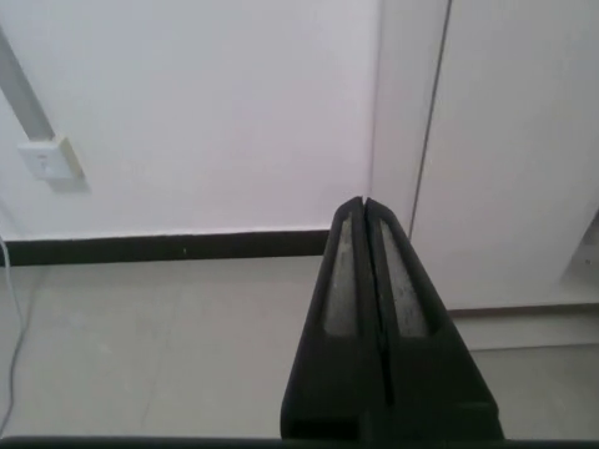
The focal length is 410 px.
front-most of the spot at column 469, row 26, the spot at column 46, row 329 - the spot at column 469, row 26
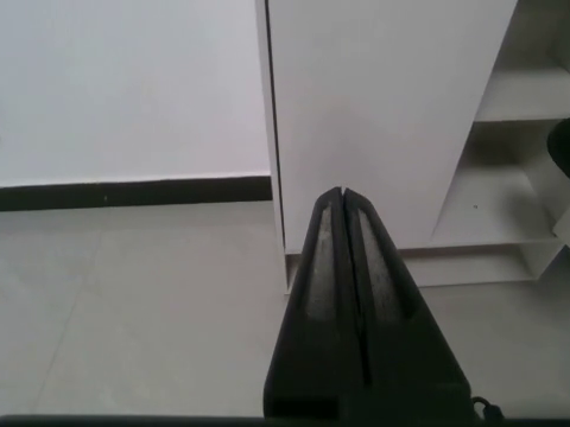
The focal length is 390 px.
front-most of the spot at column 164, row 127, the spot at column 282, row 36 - the spot at column 282, row 36
